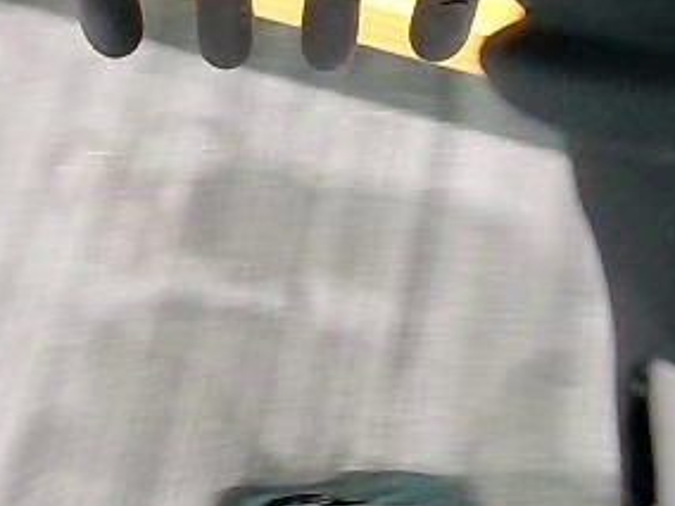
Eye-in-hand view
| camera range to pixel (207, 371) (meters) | 0.57 |
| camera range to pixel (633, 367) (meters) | 0.08 |
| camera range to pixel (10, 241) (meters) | 0.57 |
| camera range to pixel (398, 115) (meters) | 0.63 |
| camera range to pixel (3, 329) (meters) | 0.56 |
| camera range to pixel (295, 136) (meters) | 0.61 |
